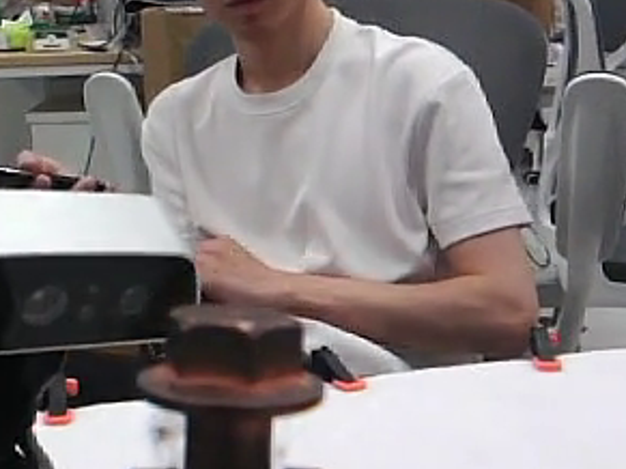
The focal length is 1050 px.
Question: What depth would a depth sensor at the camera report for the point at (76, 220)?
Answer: 7.0 inches

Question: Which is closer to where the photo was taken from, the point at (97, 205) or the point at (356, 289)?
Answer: The point at (97, 205)

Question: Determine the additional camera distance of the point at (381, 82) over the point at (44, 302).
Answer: 31.2 inches

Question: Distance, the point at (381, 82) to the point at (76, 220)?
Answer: 31.6 inches

